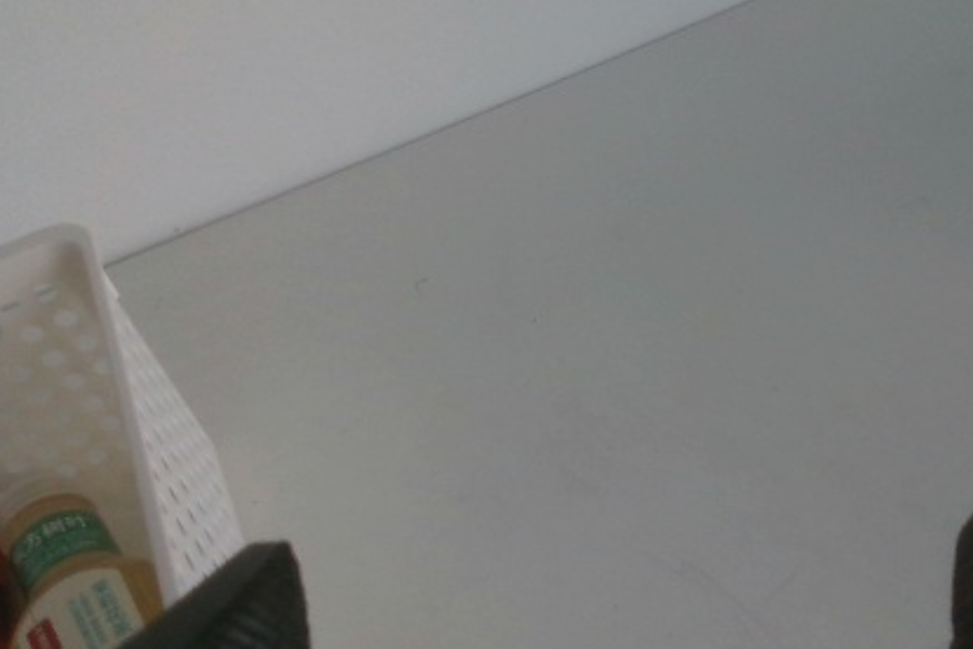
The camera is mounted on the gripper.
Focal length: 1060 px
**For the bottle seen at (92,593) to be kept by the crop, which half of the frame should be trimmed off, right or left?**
right

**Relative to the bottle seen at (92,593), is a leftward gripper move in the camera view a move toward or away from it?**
toward

